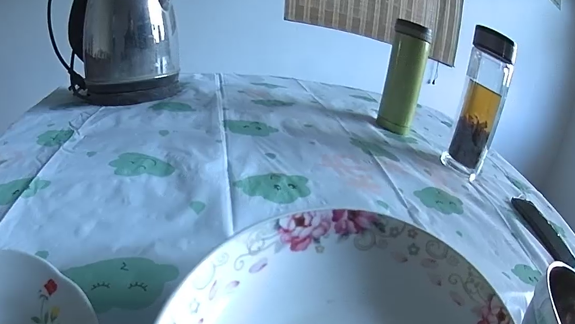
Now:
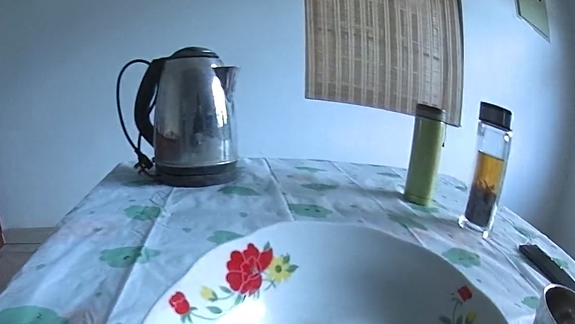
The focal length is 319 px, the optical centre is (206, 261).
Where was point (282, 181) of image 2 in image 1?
[229, 97]
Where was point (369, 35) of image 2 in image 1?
out of view
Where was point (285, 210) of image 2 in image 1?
[217, 127]
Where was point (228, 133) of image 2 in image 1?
[166, 46]
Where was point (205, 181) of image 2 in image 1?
[137, 98]
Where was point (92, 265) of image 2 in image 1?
out of view
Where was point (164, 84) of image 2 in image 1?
out of view
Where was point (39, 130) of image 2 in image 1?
[2, 61]
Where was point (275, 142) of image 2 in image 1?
[249, 63]
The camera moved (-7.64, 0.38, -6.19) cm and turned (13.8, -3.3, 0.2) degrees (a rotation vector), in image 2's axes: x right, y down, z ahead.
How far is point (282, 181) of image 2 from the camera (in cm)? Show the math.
In image 1: (229, 97)
Lens distortion: too large to triangulate
Depth by eye ≈ 55.1 cm
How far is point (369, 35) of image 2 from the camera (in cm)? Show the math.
In image 1: out of view, so can't triangulate
Depth by eye ≈ 134.5 cm
